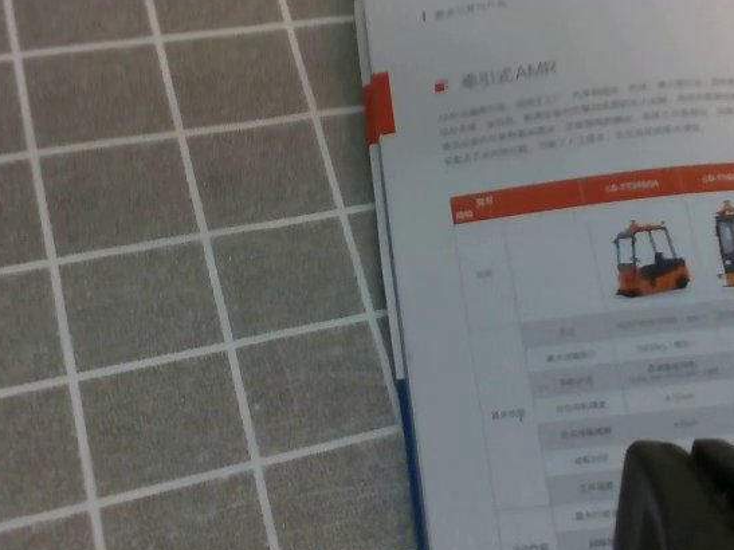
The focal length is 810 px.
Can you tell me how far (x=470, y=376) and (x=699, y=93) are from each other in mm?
141

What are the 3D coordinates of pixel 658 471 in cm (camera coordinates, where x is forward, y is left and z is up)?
(9.9, -3.6, -2.4)

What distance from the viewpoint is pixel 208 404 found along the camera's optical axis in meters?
0.284

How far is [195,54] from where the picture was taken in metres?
0.342

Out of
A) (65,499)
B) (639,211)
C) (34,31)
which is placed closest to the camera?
(65,499)

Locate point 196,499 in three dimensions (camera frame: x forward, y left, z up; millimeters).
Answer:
(270, 57, -75)

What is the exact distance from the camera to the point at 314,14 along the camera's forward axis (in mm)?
361

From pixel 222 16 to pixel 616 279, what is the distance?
0.651ft

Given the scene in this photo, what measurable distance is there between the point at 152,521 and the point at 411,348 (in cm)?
10.7

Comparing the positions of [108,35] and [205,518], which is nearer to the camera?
[205,518]

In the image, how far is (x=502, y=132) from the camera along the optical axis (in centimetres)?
31.8

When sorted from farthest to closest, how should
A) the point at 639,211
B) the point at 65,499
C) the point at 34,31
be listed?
the point at 34,31 → the point at 639,211 → the point at 65,499

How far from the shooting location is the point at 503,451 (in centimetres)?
27.9

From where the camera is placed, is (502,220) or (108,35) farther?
(108,35)

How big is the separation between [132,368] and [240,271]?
0.053 metres

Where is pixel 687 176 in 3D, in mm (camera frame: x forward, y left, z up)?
(300, -118, 36)

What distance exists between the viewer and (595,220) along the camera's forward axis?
0.979 feet

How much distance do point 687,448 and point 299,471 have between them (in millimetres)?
131

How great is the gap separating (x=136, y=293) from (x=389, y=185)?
0.347 ft

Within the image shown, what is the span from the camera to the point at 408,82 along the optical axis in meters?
0.336

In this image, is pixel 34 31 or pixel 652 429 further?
pixel 34 31

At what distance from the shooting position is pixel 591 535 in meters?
0.267

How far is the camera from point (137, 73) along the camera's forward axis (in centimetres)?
33.4
